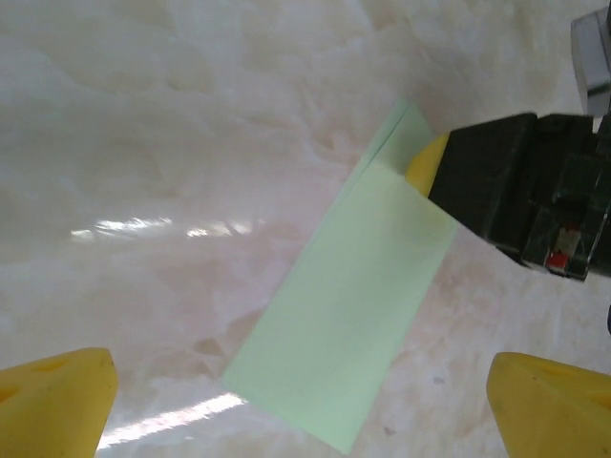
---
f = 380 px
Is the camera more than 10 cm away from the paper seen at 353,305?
yes

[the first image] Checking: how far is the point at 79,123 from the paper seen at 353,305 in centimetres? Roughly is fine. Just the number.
16

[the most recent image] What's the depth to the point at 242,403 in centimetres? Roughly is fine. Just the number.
18

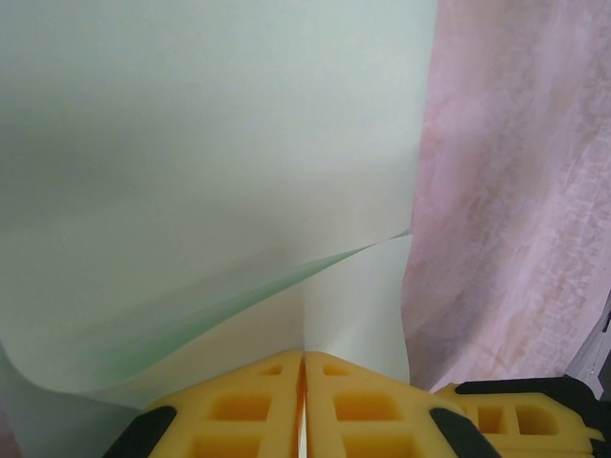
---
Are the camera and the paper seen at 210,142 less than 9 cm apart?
yes

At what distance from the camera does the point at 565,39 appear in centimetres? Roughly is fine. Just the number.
15

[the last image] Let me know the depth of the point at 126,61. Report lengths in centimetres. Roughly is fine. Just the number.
5

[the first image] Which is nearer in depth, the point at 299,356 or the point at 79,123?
point at 79,123

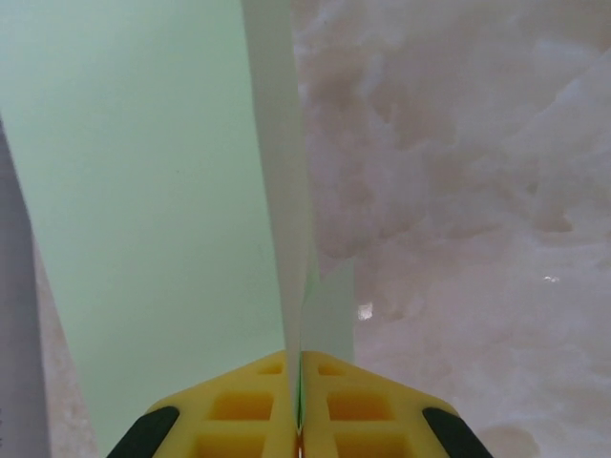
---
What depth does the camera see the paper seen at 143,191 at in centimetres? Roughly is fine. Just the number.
14

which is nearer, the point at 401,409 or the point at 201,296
point at 401,409

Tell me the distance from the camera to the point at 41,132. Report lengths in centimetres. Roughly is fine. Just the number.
14

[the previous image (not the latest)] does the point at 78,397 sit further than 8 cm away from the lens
no

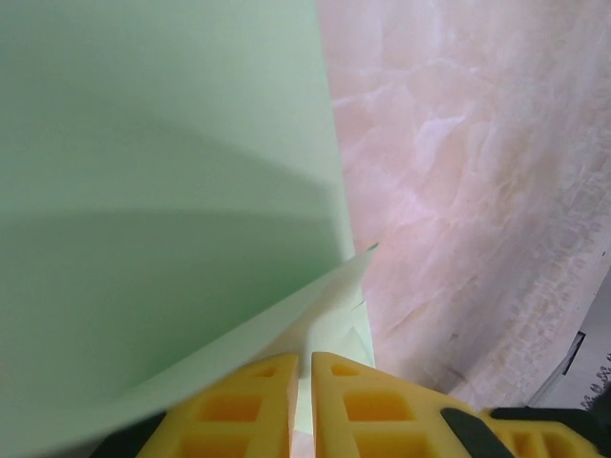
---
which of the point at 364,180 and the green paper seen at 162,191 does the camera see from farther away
point at 364,180

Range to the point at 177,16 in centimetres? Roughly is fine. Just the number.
5

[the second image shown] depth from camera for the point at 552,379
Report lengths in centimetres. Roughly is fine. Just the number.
11

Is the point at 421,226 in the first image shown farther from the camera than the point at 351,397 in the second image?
yes

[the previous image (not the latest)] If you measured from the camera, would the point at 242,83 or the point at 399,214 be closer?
point at 242,83

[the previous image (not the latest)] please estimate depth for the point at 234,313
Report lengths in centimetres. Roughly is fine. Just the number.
14

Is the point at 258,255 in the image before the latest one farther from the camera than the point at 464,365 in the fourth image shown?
no

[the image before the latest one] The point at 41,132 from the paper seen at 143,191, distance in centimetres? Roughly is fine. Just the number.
4

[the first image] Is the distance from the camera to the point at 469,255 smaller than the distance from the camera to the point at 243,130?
no

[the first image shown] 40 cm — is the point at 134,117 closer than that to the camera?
yes

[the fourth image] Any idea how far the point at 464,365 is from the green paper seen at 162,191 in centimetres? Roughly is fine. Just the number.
19

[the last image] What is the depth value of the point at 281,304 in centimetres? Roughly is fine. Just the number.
8

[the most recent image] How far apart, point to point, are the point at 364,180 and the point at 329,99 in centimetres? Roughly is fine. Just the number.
2

